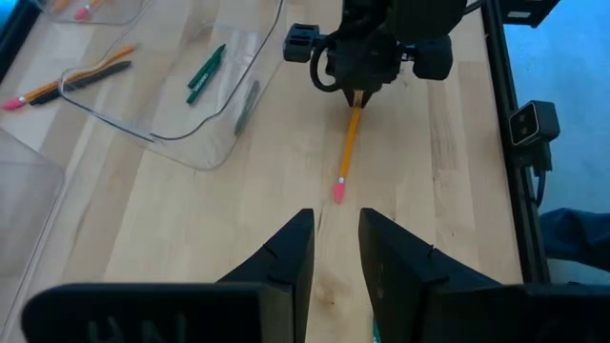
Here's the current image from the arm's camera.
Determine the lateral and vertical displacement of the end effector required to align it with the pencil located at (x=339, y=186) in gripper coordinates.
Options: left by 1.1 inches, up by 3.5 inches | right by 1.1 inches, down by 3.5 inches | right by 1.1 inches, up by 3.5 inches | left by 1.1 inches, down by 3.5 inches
right by 1.1 inches, down by 3.5 inches
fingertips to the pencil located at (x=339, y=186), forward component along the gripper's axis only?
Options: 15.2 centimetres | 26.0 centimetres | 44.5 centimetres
26.0 centimetres
